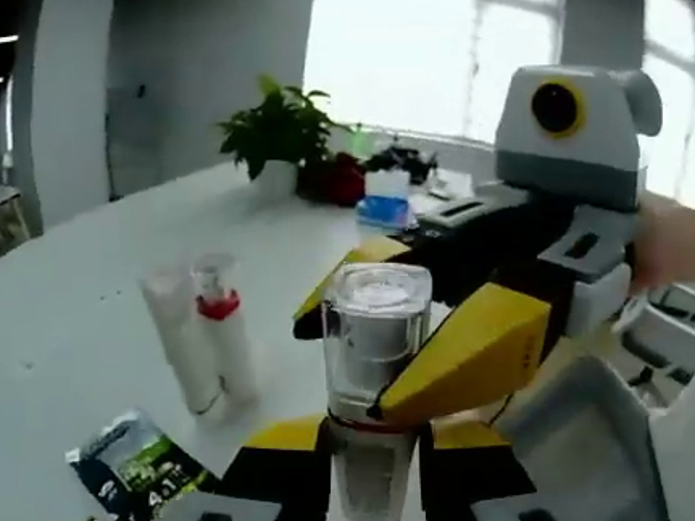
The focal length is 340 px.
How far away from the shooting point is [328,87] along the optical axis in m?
2.172

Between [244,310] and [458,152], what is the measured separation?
1944 millimetres

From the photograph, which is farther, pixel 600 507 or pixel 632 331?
pixel 632 331

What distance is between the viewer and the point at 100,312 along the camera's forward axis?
46.0 centimetres

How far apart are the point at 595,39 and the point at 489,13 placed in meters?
0.738

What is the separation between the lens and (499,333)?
0.239ft

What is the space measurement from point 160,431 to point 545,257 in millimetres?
377

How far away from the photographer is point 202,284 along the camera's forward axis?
0.284 meters

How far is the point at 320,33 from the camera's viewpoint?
6.625ft

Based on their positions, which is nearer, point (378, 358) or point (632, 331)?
point (378, 358)

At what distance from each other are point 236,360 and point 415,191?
103.8 cm

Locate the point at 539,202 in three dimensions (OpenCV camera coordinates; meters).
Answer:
(0.089, -0.028, 0.140)

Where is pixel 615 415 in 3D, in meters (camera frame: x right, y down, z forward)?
(0.200, 0.115, 0.178)

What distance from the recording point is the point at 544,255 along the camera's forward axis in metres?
0.099

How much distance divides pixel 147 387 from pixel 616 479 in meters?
0.477

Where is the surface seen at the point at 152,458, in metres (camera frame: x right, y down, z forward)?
(-0.198, 0.195, 0.258)

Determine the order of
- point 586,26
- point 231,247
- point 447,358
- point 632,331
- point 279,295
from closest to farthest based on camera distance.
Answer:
1. point 447,358
2. point 279,295
3. point 231,247
4. point 632,331
5. point 586,26

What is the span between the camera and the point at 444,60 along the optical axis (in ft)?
6.227

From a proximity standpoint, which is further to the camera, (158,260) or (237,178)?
(237,178)

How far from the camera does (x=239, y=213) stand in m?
0.910

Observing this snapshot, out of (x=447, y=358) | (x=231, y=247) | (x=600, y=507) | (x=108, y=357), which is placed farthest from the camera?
(x=231, y=247)

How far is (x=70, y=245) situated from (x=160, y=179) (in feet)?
8.010

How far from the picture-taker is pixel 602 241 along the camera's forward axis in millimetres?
99
